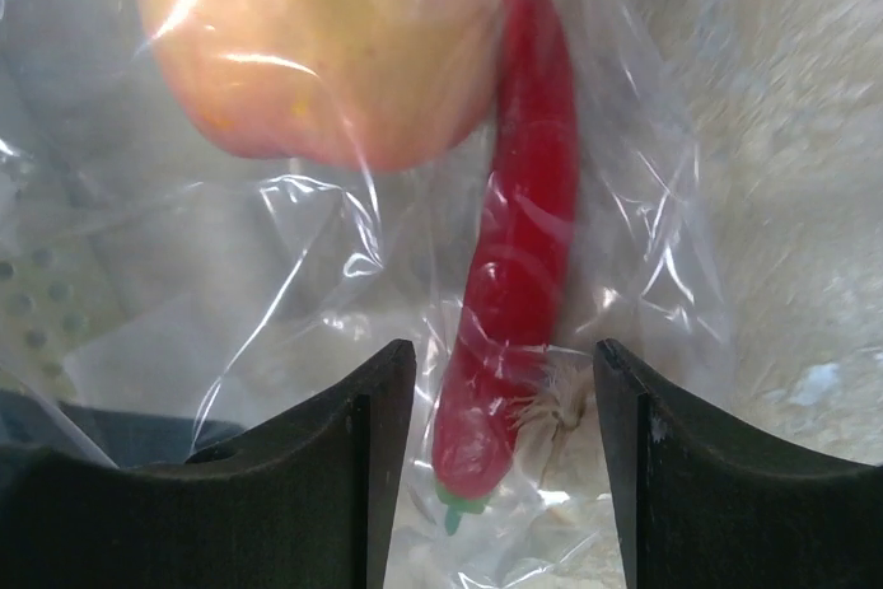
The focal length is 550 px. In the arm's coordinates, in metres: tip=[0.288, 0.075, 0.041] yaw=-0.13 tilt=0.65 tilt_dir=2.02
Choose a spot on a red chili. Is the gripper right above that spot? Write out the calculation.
Red chili: pixel (493, 375)
Spot straight below the gripper: (520, 331)
Offset right in the image: about -0.008 m
Offset up in the image: about -0.015 m
Image right, in the arm's axes = (cos(yaw), sin(yaw)) = (cos(-0.13), sin(-0.13)) = (0.992, -0.130)
Image up, in the arm's axes = (-sin(yaw), cos(yaw)) = (0.130, 0.992)
Move = offset right * image right + offset up * image up = -0.008 * (0.992, -0.130) + (-0.015) * (0.130, 0.992) = (-0.010, -0.014) m
Goal = tip + move = (0.288, 0.075) + (-0.010, -0.014) = (0.278, 0.061) m
Length of the move = sqrt((-0.010)^2 + (-0.014)^2) = 0.017 m
Lined up (within 0.02 m)? 0.017 < 0.02, so yes
